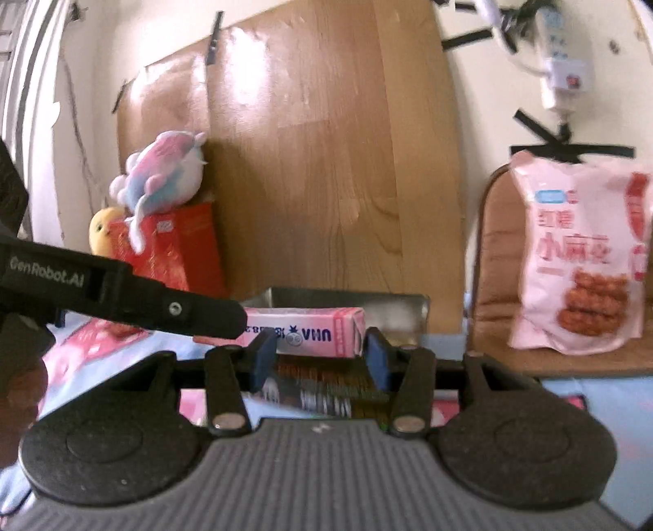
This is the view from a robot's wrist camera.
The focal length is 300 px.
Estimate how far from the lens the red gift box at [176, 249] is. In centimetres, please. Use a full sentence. The estimated depth of the red gift box at [176, 249] from the camera is 44.8 centimetres.
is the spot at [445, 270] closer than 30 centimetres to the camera Nope
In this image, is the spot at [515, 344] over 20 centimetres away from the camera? Yep
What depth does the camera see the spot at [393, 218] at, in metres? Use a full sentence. Along the camera's viewing axis, the spot at [393, 218] is 0.411 metres out.
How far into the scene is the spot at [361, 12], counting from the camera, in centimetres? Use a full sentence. Looking through the camera, the spot at [361, 12] is about 32.9 centimetres away.
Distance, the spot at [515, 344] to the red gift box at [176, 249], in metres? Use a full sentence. The distance separating the spot at [515, 344] and the red gift box at [176, 249] is roughly 0.506 metres.
